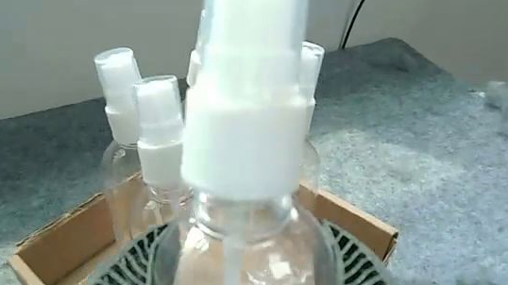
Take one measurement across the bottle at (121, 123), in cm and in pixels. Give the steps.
Actual span ~ 7.8 cm
Edge pixels: (116, 49), (127, 206)
Apparent span = sqrt((127 - 116)**2 + (206 - 49)**2) = 157 px
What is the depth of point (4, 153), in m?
0.362
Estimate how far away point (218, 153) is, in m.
0.083
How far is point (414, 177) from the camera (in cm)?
34.0
